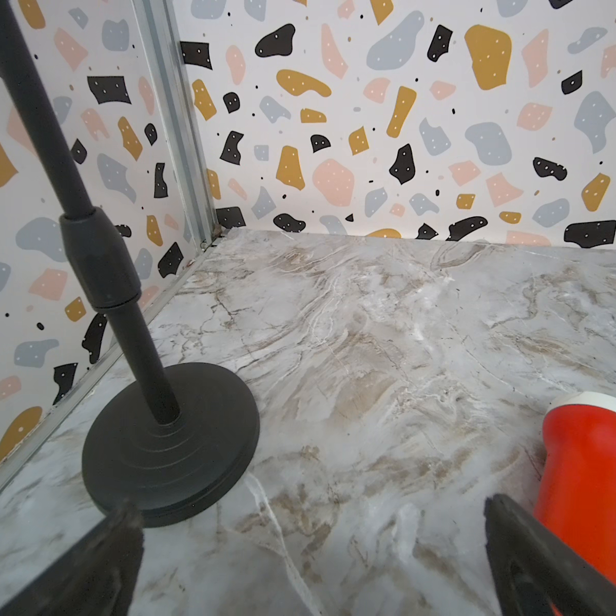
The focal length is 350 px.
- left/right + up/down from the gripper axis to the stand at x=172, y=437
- left: 9.0 centimetres, down: 7.5 centimetres
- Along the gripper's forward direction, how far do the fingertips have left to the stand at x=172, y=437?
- 10.5 centimetres
